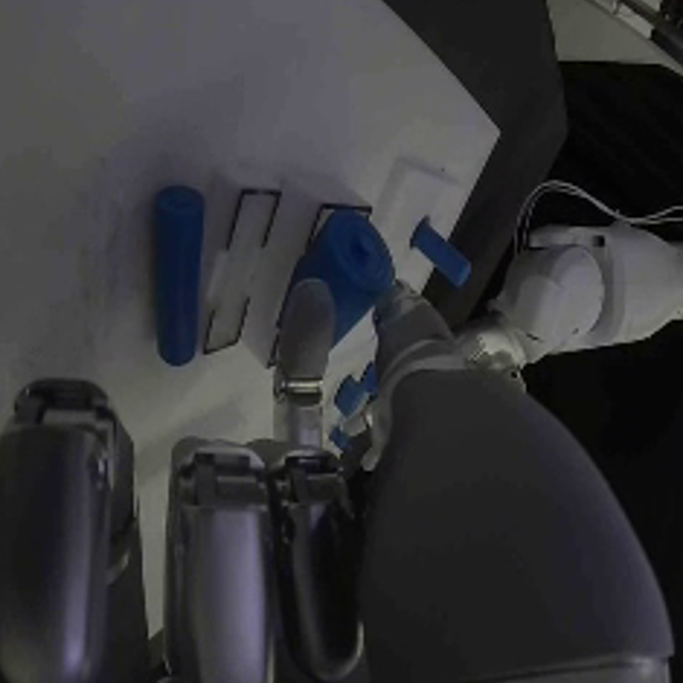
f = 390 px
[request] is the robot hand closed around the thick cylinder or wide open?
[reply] looks closed around it
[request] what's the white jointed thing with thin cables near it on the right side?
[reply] looks like part of a robot
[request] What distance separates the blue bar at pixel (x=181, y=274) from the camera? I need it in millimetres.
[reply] Roughly 115 millimetres.
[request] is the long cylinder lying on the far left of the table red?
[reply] no, it's blue
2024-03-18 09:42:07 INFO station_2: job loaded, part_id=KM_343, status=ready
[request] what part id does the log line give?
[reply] KM_343
